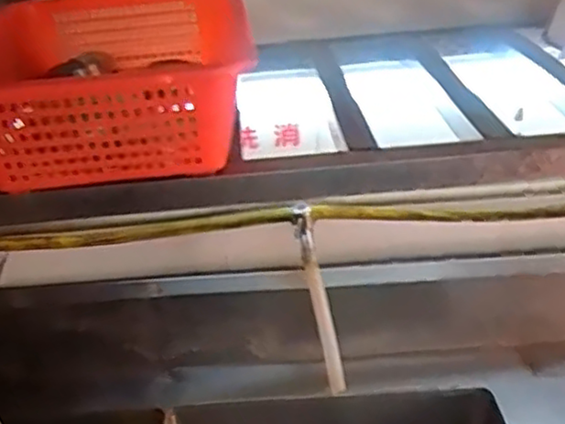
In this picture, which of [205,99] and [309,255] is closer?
[205,99]

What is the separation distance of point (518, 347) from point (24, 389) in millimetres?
836

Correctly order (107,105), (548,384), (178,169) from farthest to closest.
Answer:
(548,384) → (178,169) → (107,105)

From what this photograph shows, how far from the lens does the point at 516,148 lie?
62.4 cm

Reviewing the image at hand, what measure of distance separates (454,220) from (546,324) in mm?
272

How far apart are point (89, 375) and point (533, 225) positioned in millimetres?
746

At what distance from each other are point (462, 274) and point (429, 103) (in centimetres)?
28.6

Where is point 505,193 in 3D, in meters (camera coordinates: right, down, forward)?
(0.329, -0.027, 1.037)

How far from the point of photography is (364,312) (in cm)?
112.9

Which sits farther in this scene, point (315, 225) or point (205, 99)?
point (315, 225)

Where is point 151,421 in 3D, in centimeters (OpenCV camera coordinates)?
(-20.4, 32.7, 106.5)

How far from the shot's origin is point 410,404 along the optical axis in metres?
1.104

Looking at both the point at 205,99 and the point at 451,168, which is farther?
the point at 451,168

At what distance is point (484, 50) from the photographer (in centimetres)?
96.7

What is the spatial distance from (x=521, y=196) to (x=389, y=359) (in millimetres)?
334

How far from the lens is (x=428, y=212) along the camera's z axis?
104.0 centimetres

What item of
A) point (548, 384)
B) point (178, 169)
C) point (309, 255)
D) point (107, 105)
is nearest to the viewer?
point (107, 105)

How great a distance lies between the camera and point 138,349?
1.117 metres

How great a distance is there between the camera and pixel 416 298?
3.714 ft

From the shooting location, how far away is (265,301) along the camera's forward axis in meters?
1.103

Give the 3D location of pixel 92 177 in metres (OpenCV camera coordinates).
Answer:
(-0.160, -0.029, 0.579)

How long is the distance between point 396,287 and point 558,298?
266 millimetres

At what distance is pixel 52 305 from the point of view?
1.085 m
